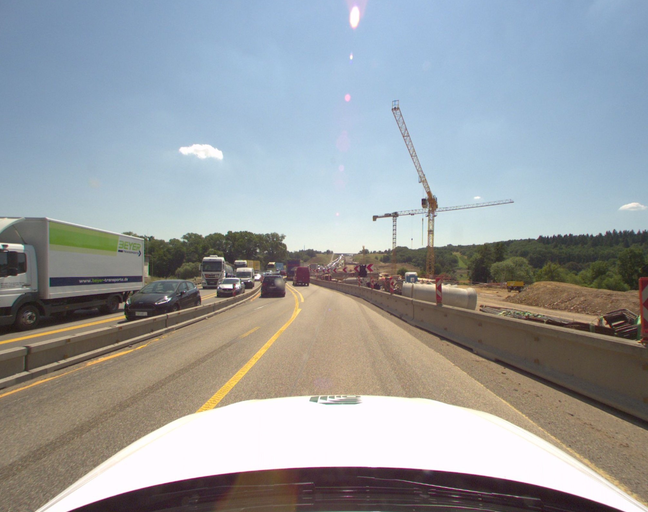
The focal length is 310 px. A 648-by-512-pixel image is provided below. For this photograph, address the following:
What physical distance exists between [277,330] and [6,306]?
7390 millimetres

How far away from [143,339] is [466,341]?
7448 millimetres

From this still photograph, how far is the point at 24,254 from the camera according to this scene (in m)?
9.26

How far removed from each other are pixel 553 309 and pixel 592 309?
2183 millimetres

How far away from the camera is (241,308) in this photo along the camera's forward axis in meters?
15.4

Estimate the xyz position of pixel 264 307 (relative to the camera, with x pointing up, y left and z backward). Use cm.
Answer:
(-262, 301, -1604)

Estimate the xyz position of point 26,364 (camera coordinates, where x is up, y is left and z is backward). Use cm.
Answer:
(-162, 447, -474)

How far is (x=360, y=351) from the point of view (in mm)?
6308

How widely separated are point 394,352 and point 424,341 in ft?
4.23

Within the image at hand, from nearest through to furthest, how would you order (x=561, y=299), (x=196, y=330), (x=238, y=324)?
1. (x=196, y=330)
2. (x=238, y=324)
3. (x=561, y=299)

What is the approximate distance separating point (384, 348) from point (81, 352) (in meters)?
5.82

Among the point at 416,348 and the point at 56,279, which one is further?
the point at 56,279

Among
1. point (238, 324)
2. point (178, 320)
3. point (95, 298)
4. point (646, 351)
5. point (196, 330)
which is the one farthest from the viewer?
point (95, 298)

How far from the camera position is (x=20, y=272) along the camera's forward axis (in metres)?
9.82

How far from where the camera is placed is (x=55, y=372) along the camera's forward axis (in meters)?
5.06

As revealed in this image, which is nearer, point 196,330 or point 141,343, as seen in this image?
point 141,343

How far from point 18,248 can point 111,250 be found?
406 centimetres

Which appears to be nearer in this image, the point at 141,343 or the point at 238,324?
the point at 141,343

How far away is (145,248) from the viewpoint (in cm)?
1637

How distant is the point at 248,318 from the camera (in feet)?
38.5

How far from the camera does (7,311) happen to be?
8825mm

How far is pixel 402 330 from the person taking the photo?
8.75 meters

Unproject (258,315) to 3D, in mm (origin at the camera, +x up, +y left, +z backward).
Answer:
(-2393, 2628, -12622)
